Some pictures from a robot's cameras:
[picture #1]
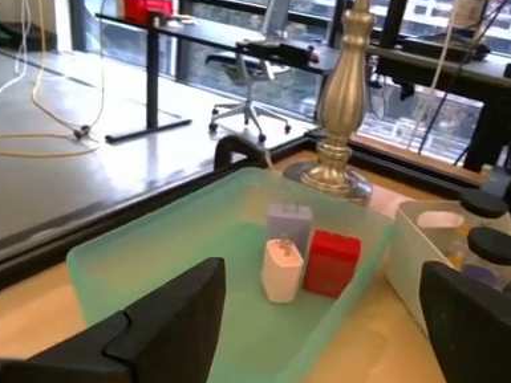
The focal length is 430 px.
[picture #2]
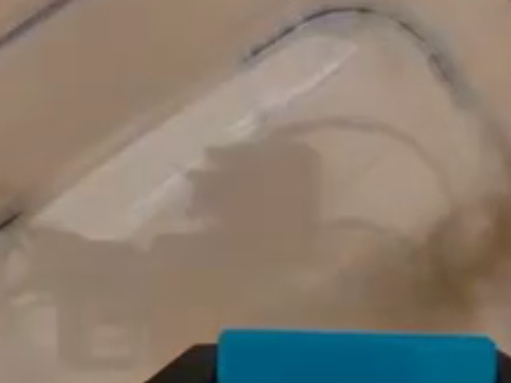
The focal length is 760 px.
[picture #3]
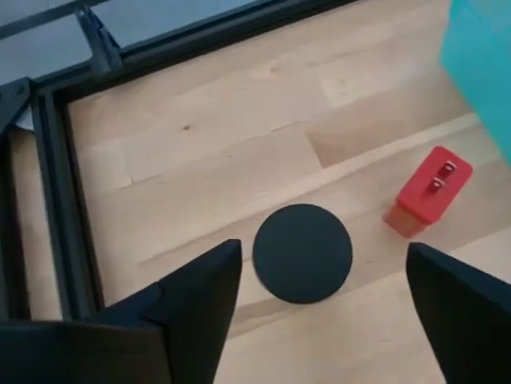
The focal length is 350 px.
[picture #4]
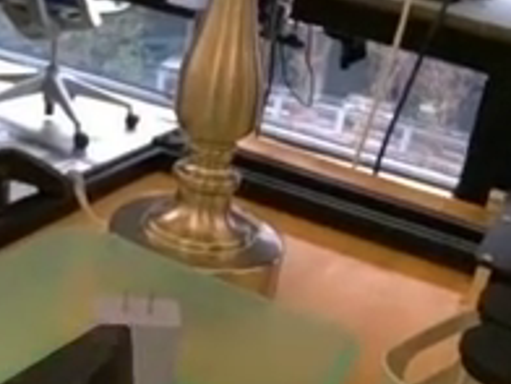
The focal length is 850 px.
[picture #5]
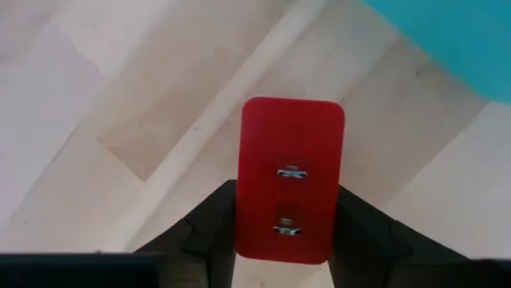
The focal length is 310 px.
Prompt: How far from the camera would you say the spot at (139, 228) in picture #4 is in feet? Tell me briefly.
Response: The camera is 1.9 ft from the spot at (139, 228) in picture #4.

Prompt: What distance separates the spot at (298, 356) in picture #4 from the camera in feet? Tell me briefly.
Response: It's about 1.5 ft away.

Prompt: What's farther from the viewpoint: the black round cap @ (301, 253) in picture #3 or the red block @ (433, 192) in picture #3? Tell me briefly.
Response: The red block is the more distant one.

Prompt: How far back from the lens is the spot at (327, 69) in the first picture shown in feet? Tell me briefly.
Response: I'd say 6.6 ft.

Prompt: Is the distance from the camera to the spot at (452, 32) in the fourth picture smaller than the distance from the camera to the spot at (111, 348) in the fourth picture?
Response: nope

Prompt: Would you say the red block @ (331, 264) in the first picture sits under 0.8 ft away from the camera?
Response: nope

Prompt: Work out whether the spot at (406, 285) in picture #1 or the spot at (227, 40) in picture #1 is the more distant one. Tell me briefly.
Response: Probably the spot at (227, 40) in picture #1.

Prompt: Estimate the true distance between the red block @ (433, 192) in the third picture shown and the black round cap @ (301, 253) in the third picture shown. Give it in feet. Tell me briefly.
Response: The distance is about 0.3 ft.

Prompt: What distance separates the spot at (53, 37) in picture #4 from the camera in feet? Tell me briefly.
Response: I'd estimate 10.4 ft.

